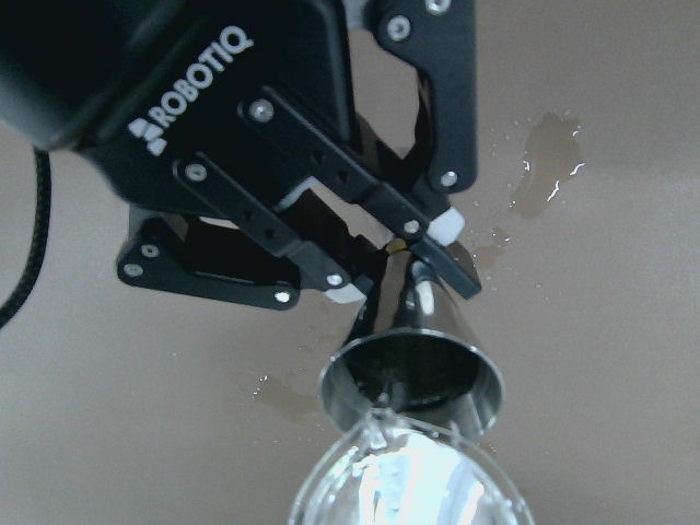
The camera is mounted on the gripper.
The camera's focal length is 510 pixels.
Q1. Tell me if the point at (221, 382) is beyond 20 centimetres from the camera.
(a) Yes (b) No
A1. (a) Yes

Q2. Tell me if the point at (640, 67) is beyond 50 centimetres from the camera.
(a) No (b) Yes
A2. (a) No

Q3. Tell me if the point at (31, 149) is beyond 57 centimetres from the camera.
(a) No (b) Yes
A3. (a) No

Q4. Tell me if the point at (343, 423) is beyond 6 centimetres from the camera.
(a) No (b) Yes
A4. (b) Yes

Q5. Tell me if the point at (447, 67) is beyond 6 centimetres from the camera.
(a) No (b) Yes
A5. (b) Yes

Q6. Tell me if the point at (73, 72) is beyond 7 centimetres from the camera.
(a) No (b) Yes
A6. (b) Yes

